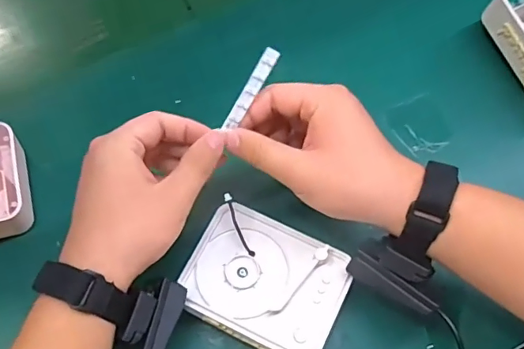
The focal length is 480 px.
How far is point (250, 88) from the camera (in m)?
0.350
